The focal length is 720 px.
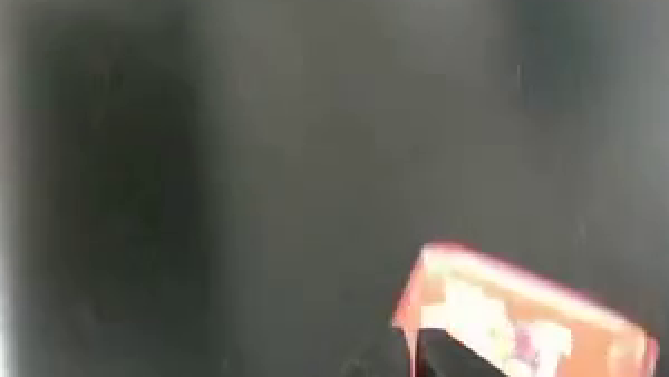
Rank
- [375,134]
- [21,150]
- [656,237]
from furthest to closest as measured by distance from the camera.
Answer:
[21,150], [375,134], [656,237]

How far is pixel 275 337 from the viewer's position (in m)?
0.283

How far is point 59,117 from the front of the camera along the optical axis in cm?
35.3

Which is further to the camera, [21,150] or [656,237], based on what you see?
[21,150]

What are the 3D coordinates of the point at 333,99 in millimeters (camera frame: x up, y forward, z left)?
(35, 292, 1)

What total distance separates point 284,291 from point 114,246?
0.089m

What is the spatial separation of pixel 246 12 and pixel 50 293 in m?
0.158

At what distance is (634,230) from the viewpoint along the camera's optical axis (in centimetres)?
23.6

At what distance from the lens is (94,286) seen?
0.325 m

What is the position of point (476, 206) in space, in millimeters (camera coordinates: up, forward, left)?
(-7, 260, -51)

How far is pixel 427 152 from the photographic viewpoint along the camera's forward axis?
27.1 centimetres

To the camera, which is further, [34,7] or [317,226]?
[34,7]

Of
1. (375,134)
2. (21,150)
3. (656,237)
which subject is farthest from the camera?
(21,150)

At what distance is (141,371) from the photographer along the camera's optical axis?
30.7 centimetres

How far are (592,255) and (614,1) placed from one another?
0.292 feet

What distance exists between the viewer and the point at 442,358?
0.297 ft

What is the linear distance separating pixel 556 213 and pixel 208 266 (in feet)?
0.467

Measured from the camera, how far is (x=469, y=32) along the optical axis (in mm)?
273

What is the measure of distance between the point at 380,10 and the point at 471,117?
0.060m

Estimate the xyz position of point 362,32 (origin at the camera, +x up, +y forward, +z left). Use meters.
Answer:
(0.062, 0.292, -0.011)

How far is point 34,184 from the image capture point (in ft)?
1.154

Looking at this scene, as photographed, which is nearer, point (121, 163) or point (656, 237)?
point (656, 237)

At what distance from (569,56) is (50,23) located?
0.828 feet
